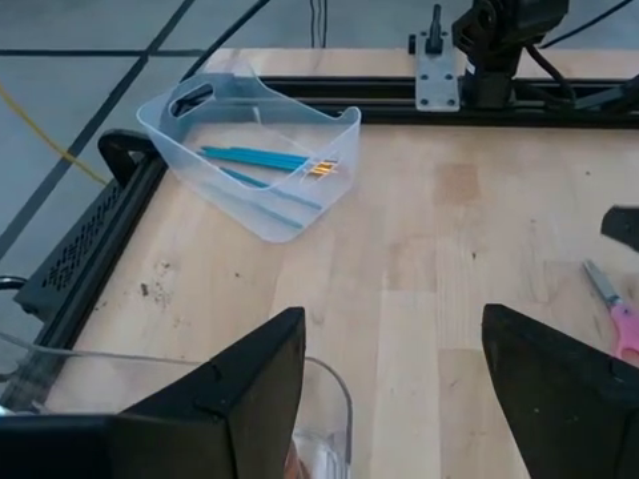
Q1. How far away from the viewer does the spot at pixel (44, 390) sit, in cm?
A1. 34.3

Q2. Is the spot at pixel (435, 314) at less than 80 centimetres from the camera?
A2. yes

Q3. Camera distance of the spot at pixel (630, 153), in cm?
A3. 43.6

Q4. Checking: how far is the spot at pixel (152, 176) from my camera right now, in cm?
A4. 47.7

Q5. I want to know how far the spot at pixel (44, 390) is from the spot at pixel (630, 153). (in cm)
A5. 58.9

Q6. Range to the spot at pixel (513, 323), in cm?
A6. 8.8

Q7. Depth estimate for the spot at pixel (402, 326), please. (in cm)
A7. 34.7

